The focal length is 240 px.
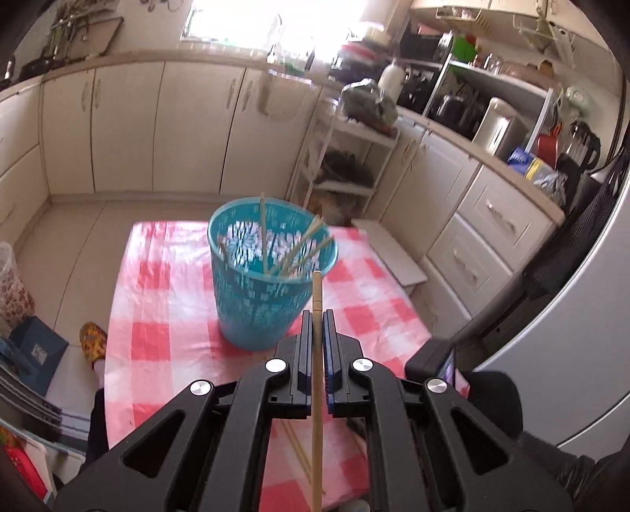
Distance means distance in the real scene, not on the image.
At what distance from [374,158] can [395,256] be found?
1.891ft

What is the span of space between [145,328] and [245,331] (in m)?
0.144

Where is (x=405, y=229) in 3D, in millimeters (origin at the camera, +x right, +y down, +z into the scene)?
(416, -120, 1036)

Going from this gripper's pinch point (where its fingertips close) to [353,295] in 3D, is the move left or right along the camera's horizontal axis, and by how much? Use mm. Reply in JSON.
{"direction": "right", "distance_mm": 74}

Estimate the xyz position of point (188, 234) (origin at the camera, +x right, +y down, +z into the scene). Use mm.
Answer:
(-232, -41, 408)

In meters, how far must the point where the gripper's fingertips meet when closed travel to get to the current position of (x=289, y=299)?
0.097

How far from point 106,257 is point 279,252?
92.0cm

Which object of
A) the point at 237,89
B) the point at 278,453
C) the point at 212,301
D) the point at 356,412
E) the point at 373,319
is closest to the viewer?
the point at 356,412

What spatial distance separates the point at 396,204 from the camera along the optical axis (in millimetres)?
1080

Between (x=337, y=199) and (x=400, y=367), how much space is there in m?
0.974

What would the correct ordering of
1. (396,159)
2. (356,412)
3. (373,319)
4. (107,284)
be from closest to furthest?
1. (356,412)
2. (373,319)
3. (107,284)
4. (396,159)

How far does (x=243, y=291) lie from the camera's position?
20.9 centimetres

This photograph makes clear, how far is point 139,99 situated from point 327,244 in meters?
1.110

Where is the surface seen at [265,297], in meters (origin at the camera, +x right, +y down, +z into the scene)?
(-0.043, 0.037, 0.212)

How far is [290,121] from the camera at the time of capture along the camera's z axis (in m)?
1.026

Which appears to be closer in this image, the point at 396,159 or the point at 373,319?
the point at 373,319

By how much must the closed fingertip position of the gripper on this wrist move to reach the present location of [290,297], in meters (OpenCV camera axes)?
(-0.021, 0.003, 0.090)

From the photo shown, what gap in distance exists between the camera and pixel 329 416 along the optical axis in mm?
255

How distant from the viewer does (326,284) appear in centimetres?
43.7

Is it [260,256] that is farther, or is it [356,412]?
[260,256]

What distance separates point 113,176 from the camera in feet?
2.849

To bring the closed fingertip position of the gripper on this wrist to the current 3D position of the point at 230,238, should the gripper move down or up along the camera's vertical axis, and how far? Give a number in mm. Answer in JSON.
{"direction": "up", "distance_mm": 55}

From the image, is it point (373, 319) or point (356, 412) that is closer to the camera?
point (356, 412)

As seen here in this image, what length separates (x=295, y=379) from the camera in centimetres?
7.6

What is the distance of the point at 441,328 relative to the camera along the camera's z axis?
32.43 inches

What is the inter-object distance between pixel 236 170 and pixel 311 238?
1009mm

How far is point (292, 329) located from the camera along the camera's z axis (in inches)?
13.55
